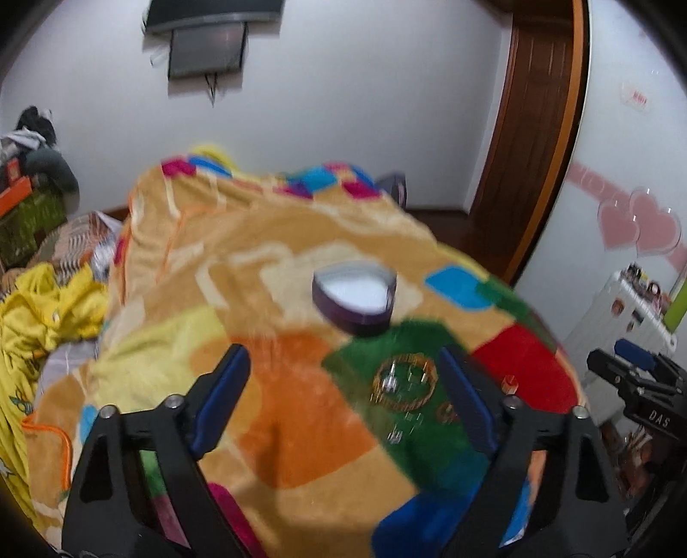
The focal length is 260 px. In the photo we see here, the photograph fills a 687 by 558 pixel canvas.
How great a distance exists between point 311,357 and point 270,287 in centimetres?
11.5

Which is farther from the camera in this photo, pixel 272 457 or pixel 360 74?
pixel 360 74

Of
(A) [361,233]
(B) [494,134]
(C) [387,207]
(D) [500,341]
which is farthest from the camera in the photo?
(B) [494,134]

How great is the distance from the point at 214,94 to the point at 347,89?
0.742 metres

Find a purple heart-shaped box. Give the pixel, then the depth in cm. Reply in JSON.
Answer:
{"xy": [354, 298], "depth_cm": 28.8}

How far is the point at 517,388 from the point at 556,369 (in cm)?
8.6

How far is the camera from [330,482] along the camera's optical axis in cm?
13.6

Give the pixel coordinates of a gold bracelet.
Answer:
[404, 382]

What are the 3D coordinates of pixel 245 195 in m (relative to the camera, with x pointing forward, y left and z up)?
(0.584, 0.237, 0.194)

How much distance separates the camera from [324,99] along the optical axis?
1254 mm

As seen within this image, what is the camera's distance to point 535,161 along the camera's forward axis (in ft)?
4.492

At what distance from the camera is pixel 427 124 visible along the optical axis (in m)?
1.554

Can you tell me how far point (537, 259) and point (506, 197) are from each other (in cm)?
92.0

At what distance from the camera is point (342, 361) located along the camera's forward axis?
244 millimetres

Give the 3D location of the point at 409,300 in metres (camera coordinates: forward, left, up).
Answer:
(0.328, -0.083, -0.030)

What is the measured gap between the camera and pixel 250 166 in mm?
1355

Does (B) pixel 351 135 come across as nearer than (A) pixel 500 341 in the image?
No

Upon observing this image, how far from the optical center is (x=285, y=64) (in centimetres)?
104.3

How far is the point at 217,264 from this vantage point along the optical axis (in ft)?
1.059
